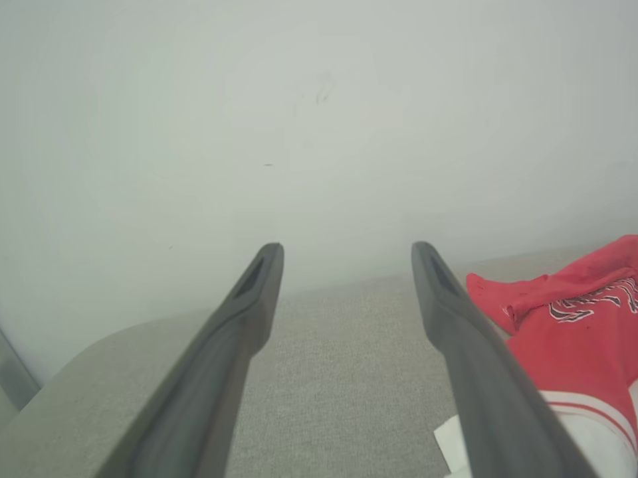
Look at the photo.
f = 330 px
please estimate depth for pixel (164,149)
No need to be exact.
56 cm.
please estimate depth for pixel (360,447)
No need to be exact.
24 cm.
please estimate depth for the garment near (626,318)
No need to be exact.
24 cm.
